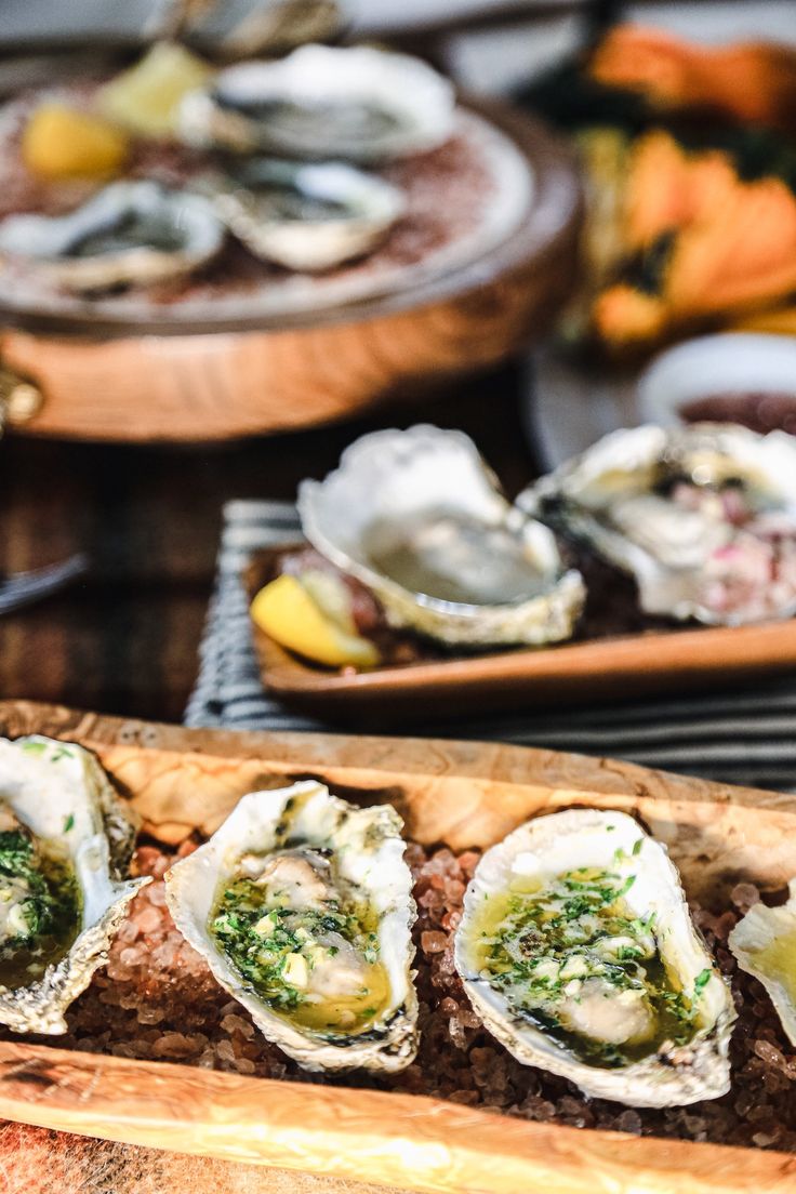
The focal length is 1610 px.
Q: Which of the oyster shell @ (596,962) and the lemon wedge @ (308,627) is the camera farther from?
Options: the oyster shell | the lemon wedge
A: the lemon wedge
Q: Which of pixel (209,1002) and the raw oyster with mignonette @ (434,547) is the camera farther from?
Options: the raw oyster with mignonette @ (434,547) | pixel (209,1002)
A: the raw oyster with mignonette @ (434,547)
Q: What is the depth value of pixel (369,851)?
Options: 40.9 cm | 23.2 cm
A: 40.9 cm
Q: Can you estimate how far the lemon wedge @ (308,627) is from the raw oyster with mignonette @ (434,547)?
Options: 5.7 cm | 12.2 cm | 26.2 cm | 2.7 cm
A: 5.7 cm
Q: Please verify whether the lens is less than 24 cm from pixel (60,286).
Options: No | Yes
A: No
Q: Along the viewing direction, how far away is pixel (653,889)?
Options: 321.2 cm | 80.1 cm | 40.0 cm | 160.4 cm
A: 40.0 cm
